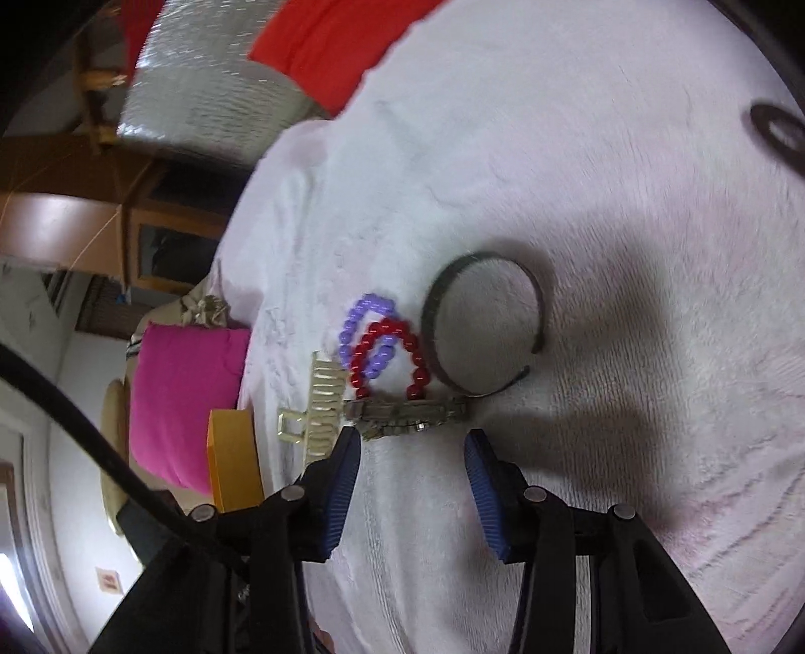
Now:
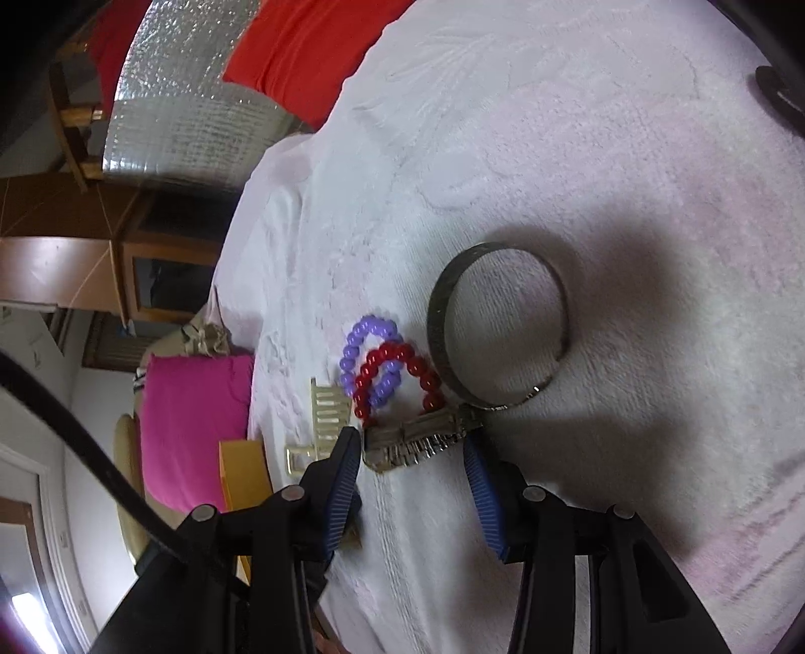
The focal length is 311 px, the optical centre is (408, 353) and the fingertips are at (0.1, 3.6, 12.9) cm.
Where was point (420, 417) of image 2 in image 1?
[414, 401]
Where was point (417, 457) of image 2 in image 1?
[405, 430]
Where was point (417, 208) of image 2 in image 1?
[424, 202]
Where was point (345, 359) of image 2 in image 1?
[344, 333]
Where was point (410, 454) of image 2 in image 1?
[398, 427]
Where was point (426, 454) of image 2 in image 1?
[414, 428]
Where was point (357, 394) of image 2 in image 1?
[353, 365]
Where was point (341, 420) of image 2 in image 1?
[336, 394]
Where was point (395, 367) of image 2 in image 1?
[391, 341]
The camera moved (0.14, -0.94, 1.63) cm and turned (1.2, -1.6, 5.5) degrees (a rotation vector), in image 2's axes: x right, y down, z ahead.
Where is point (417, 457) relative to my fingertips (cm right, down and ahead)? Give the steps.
Same point in image 1: (405, 430)
Lens distortion: too large to triangulate
Depth by eye ≈ 13.0 cm
Right of the camera ≈ 0.4 cm
Down from the camera ≈ 4.5 cm
Offset = (right, down, depth) − fingertips = (0.4, 4.5, 13.0) − (0.1, 3.6, 12.9) = (0.3, 0.9, 0.1) cm
If I closed now, would that point be between the fingertips? yes
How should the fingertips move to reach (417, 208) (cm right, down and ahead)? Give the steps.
Same point in image 1: (424, 202)
Lens distortion: small
Without the rotation = (424, 202) rotated by (-1.2, 1.6, -5.5) degrees = (418, 209)
Disparity in x = 418 − 417 = 1 px, too small to triangulate
Depth by eye ≈ 14.9 cm
Right of the camera ≈ 0.5 cm
Down from the camera ≈ -7.6 cm
Offset = (right, down, depth) − fingertips = (0.5, -7.6, 14.9) − (0.1, 3.6, 12.9) = (0.4, -11.2, 2.0) cm
If I closed now, would that point be between the fingertips? no
